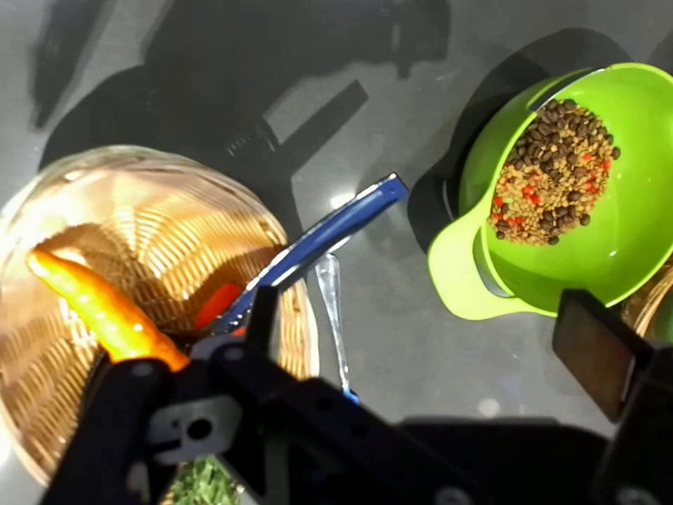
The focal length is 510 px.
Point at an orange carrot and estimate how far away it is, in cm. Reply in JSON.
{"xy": [102, 308], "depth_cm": 24.6}
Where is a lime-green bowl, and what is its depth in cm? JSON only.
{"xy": [642, 182], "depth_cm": 43.0}
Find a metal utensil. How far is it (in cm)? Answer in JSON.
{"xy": [333, 308], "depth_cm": 43.8}
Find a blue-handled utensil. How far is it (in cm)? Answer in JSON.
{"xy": [333, 228], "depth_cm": 25.7}
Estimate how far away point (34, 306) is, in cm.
26.2
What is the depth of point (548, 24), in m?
0.415
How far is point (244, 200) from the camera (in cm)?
25.5
